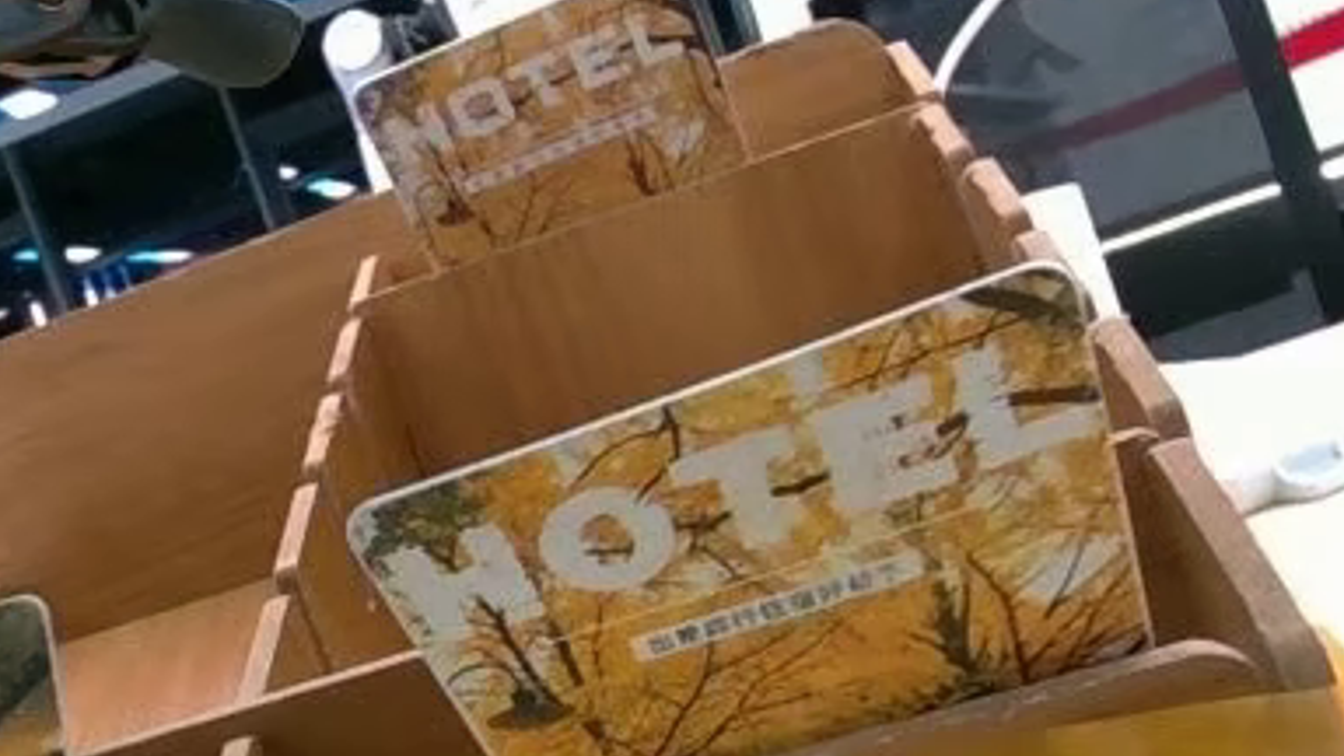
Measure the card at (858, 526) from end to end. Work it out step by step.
Physical span ≈ 5.3 cm
Edges: (430, 655), (1110, 451)
Span in the image = √((1110 − 430)² + (655 − 451)²) = 710 px
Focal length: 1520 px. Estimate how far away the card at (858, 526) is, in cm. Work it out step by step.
Depth = focal length × physical span / span in the image = 1520 × 5.3 / 710 = 11.3 cm
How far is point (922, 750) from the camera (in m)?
0.123
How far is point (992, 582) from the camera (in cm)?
11.7
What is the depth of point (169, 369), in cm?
28.9
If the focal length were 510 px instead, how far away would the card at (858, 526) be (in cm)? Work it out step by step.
Depth = focal length × physical span / span in the image = 510 × 5.3 / 710 = 3.8 cm
